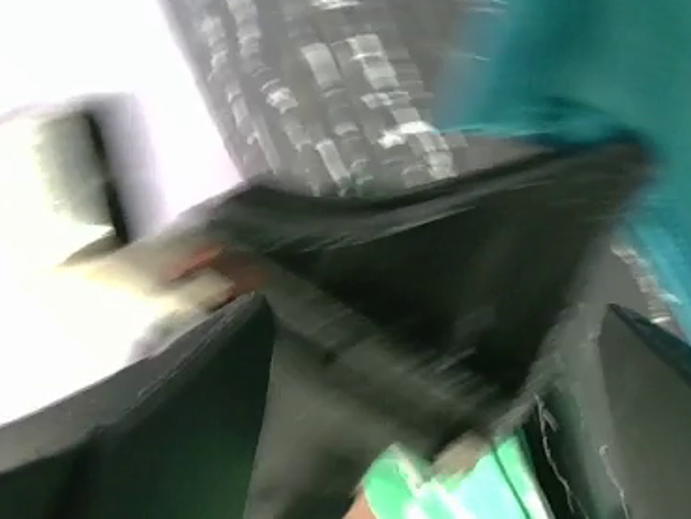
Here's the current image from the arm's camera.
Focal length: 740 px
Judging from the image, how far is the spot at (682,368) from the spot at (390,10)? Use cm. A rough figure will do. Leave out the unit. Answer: 26
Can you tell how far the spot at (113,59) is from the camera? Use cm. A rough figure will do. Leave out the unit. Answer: 77
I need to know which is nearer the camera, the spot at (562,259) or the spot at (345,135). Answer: spot at (562,259)
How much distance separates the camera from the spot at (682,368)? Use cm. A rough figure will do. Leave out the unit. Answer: 10
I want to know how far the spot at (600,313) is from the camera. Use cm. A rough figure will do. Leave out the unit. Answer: 27
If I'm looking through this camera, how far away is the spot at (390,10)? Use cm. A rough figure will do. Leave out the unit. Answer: 33
